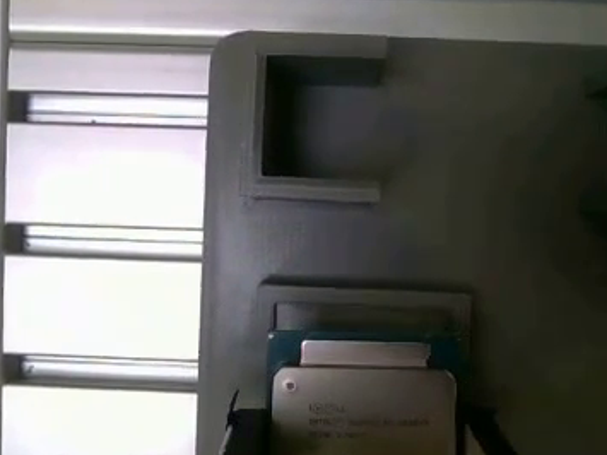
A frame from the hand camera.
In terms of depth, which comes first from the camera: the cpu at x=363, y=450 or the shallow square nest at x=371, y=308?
cpu
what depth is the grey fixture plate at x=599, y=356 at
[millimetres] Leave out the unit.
193
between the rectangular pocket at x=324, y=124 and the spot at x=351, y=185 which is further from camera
rectangular pocket at x=324, y=124
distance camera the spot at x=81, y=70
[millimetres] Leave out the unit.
201
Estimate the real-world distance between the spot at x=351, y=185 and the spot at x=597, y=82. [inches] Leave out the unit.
3.2
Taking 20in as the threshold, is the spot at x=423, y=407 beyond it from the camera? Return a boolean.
False
